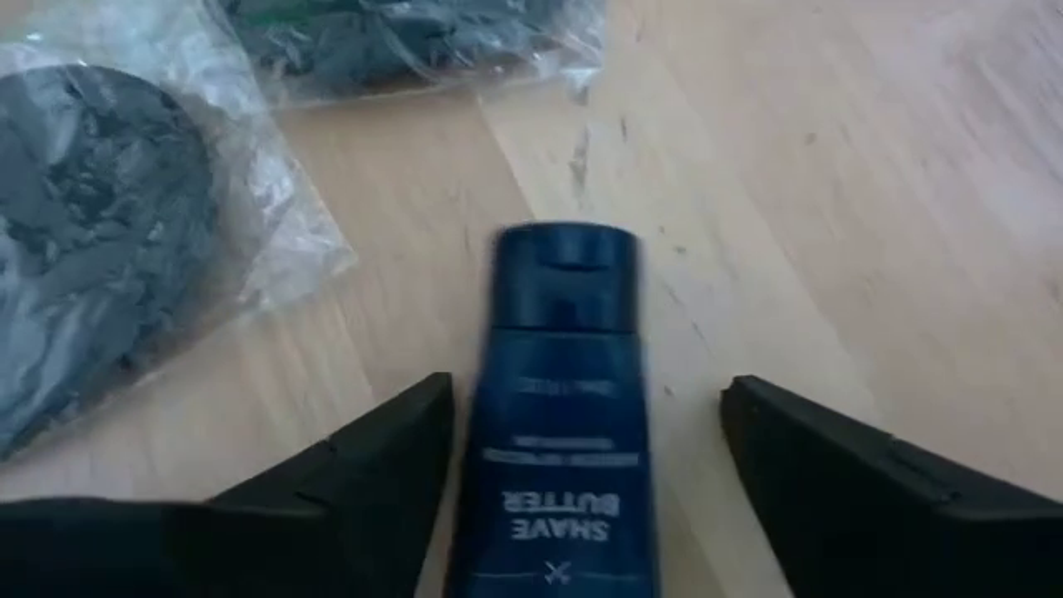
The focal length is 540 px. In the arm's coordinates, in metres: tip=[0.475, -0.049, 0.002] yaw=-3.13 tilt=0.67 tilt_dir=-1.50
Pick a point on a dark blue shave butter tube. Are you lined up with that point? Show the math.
Dark blue shave butter tube: at (562, 414)
Where the gripper would land, going straight down: (586, 395)
Offset right in the image ≈ -0.005 m
Offset up in the image ≈ -0.006 m
Image right, in the arm's axes = (cos(yaw), sin(yaw)) = (cos(-3.13), sin(-3.13)) = (-1.000, -0.012)
Image up, in the arm's axes = (-sin(yaw), cos(yaw)) = (0.012, -1.000)
Move = offset right · image right + offset up · image up = -0.005 · (-1.000, -0.012) + (-0.006) · (0.012, -1.000) = (0.005, 0.006) m
Target = tip + move = (0.475, -0.049) + (0.005, 0.006) = (0.480, -0.043) m
Distance to move = √(0.005² + 0.006²) = 0.008 m
Lined up (within 0.02 m)? 0.008 < 0.02, so yes
